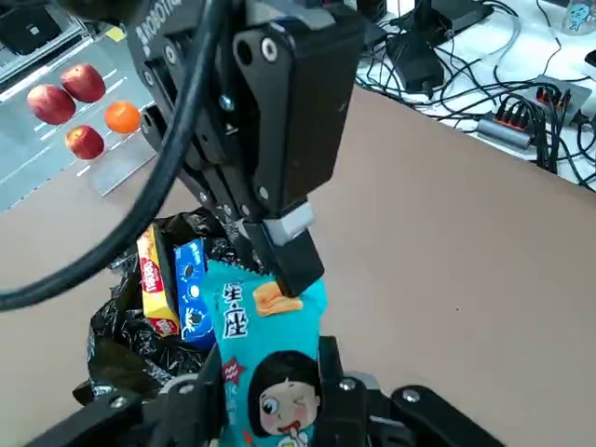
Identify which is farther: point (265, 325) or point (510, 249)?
point (510, 249)

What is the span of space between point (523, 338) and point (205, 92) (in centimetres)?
53.6

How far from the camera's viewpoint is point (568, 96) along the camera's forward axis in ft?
2.052

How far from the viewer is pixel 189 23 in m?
0.110

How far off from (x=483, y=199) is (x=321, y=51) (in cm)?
59.5

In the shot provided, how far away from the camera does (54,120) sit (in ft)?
2.468

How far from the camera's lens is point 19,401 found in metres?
0.622

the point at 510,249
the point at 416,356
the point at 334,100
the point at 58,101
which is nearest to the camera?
the point at 334,100

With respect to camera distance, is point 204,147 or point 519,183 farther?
point 519,183

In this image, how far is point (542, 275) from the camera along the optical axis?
521 millimetres

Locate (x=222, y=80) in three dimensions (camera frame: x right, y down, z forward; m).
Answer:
(-0.024, -0.046, 0.113)

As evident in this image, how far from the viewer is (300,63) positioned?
9.7cm

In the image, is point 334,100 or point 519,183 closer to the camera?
point 334,100

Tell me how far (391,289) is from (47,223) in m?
0.817

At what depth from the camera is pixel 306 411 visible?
12.2 cm

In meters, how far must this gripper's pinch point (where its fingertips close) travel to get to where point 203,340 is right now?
0.413

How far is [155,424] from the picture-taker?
8.9cm

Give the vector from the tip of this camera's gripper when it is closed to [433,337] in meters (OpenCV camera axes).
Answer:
(0.201, 0.106, 0.358)

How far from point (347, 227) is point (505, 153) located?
0.315 m

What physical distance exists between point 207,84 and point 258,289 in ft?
0.260

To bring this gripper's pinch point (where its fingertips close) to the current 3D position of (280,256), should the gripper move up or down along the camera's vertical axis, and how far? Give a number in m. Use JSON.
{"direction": "up", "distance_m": 0.042}

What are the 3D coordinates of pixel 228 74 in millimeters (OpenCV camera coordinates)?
(-22, -47, 112)

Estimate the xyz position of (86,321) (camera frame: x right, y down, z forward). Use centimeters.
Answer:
(-40.4, 18.3, 67.8)

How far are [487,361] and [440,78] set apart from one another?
0.579 m

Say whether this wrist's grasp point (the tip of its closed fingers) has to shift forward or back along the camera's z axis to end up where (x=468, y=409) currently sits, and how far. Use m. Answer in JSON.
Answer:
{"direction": "forward", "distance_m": 0.302}

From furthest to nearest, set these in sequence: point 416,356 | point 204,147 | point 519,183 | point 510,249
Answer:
point 519,183 > point 510,249 > point 416,356 > point 204,147

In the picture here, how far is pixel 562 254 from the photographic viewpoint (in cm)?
52.9
